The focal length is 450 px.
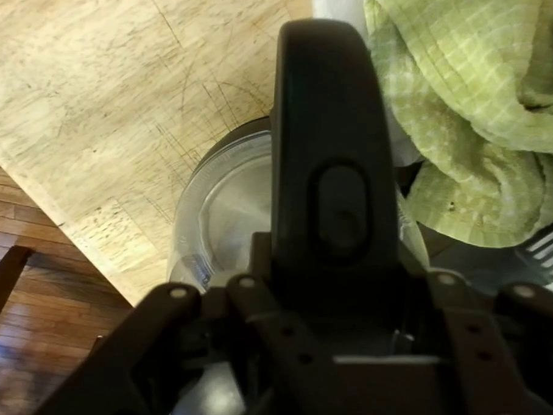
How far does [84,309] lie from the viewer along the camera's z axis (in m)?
1.566

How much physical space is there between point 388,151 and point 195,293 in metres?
0.075

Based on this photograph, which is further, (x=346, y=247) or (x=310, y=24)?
(x=310, y=24)

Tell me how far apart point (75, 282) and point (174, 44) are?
4.631 feet

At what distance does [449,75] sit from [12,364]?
191.9 centimetres

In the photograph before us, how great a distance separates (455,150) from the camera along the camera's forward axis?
295 millimetres

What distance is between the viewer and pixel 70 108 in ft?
1.033

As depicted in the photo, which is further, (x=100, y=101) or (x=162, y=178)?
(x=162, y=178)

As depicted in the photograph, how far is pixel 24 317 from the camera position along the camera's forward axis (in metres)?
1.559

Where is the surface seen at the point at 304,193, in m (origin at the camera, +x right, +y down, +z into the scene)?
(0.009, -0.004, 0.139)

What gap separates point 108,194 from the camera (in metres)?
0.350

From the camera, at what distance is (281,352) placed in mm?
90

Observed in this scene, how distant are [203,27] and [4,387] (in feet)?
6.409

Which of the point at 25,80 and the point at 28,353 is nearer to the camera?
the point at 25,80

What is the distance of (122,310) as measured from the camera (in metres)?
1.586

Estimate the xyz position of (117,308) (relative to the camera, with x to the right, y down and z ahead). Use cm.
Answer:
(-57.9, 36.7, 158.3)

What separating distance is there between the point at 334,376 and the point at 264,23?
0.872ft

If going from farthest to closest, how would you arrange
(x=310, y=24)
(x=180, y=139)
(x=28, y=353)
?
(x=28, y=353)
(x=180, y=139)
(x=310, y=24)

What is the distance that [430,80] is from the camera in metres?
0.274

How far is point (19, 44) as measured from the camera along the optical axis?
29.1 cm

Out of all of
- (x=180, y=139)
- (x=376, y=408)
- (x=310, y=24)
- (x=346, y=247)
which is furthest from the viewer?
(x=180, y=139)

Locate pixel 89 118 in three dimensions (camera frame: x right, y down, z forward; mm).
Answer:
(-138, -65, 319)

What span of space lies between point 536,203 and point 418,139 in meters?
0.089
